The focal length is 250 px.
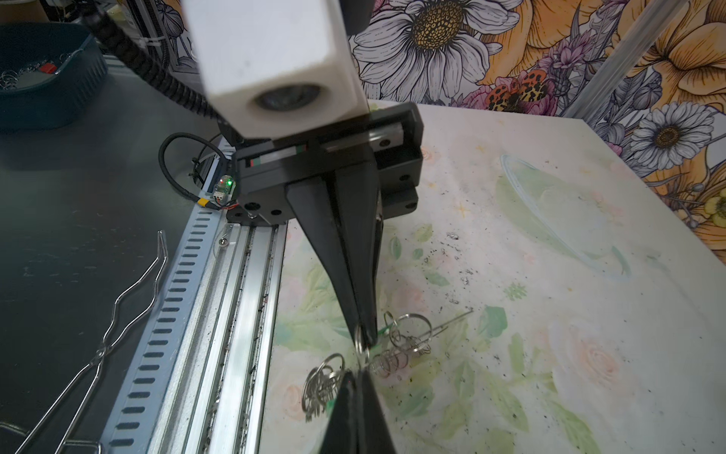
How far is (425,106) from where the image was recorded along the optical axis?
0.602 meters

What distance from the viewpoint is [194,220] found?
1.134 feet

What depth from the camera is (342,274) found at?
0.384ft

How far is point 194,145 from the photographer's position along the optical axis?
16.96 inches

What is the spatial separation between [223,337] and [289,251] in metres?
0.117

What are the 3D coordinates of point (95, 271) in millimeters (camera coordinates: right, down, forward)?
(-300, 35, 291)

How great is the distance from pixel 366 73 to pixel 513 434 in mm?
666

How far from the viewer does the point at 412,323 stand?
0.978 feet

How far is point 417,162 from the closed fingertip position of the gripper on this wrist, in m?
0.105

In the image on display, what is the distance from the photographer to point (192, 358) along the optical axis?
10.01 inches

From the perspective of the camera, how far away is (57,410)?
0.219 m

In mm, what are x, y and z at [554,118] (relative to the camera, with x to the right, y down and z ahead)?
(506, -284, 648)

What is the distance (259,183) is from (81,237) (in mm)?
348

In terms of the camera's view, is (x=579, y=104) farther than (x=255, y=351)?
Yes

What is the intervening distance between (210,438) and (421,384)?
20.1 centimetres

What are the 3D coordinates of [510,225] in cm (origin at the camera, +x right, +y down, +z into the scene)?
(24.9, -1.8, 41.0)

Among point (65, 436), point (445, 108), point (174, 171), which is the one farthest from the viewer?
point (445, 108)

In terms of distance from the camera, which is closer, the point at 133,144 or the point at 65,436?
the point at 65,436

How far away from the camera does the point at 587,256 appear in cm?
39.1

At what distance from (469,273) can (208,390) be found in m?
0.326

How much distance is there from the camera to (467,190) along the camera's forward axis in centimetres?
44.7

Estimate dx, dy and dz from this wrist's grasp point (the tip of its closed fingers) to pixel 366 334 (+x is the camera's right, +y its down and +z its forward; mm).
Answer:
(4, -9, 21)

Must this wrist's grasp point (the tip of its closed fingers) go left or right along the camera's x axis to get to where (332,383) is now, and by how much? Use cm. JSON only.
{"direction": "left", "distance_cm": 2.5}

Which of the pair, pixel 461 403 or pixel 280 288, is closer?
pixel 461 403

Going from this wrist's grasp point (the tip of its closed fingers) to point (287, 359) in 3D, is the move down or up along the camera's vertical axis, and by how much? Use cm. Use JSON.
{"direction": "down", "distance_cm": 6.7}

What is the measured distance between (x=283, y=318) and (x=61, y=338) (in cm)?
21.3

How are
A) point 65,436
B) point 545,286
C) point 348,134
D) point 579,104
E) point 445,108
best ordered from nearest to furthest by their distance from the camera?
point 348,134 < point 65,436 < point 545,286 < point 445,108 < point 579,104
